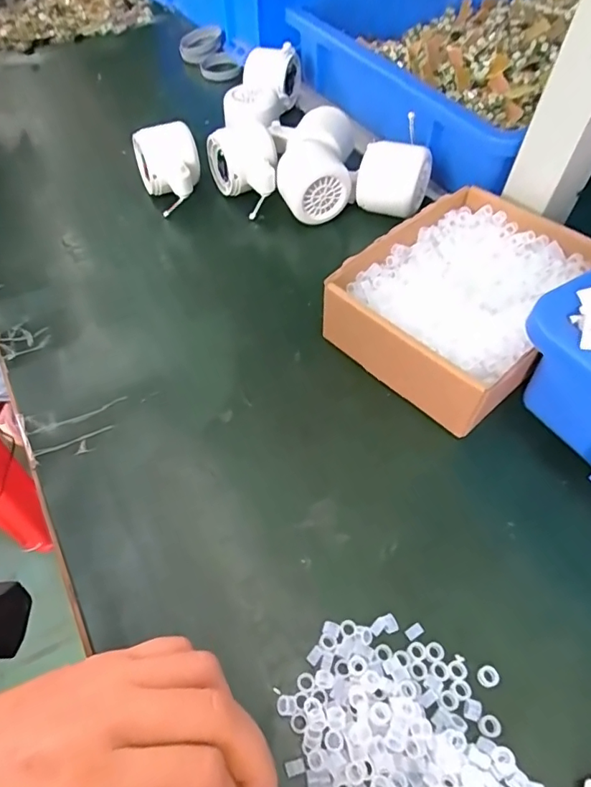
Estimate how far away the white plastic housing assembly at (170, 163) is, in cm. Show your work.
Edge pixels: (144, 127), (167, 217)
Actual size ≈ 9.0 cm
Size in the image = sqrt((167 - 144)^2 + (217 - 127)^2) = 93 px
Focal length ≈ 500 px
Distance from the camera = focal length * actual size / size in the image = 500 * 9.0 / 93 = 48.4 cm
